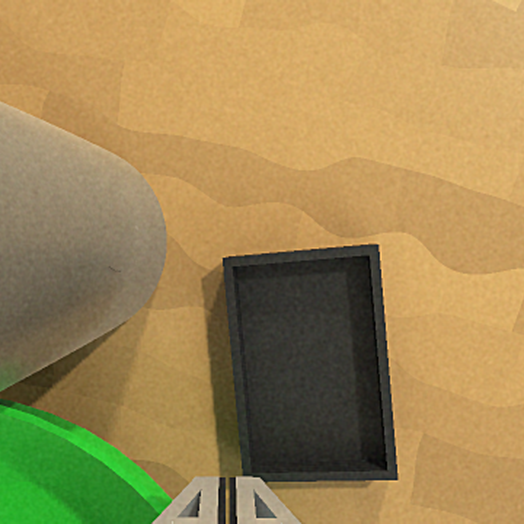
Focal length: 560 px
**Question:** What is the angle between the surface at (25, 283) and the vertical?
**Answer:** Approximately 1 deg

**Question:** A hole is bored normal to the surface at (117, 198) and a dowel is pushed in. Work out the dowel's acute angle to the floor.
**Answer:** Approximately 2 deg

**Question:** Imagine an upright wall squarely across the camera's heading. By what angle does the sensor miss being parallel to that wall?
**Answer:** Approximately 83 deg

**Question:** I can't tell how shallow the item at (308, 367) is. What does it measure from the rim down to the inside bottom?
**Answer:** Approximately 8 mm

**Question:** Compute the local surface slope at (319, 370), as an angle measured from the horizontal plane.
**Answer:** Approximately 0 deg

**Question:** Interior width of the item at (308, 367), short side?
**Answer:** Approximately 40 mm

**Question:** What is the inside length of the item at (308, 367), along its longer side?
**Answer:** Approximately 64 mm

